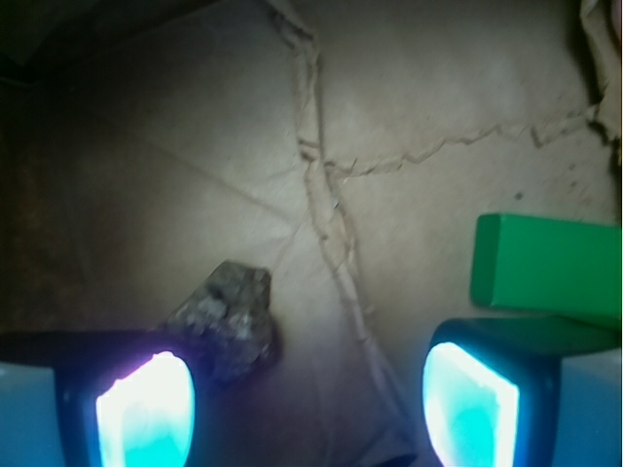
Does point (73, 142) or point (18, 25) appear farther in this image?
point (73, 142)

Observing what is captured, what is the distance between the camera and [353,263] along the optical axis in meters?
0.109

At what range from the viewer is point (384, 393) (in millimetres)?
105

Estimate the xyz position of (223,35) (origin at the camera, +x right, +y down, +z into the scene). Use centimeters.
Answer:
(-2.6, -7.1, 10.9)

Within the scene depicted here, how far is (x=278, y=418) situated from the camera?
107 mm

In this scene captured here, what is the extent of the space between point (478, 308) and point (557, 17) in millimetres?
115

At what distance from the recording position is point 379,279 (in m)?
0.110

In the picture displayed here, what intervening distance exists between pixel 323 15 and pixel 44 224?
123 mm

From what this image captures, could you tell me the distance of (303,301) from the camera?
0.353 ft

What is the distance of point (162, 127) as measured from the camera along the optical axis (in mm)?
111

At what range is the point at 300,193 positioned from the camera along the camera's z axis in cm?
10.9

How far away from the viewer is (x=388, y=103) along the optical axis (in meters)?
0.112

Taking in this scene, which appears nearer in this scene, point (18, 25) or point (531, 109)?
point (18, 25)

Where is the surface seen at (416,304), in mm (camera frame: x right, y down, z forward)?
(41, 23, 109)

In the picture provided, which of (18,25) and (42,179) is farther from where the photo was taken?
(42,179)

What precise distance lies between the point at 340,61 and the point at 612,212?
0.113 meters

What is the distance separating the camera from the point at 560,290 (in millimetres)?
96

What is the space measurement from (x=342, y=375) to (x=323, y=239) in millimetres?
45

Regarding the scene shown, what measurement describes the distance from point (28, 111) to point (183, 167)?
0.198 ft

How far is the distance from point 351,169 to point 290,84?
36 millimetres

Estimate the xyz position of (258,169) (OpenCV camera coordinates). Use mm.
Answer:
(-13, -23, 110)
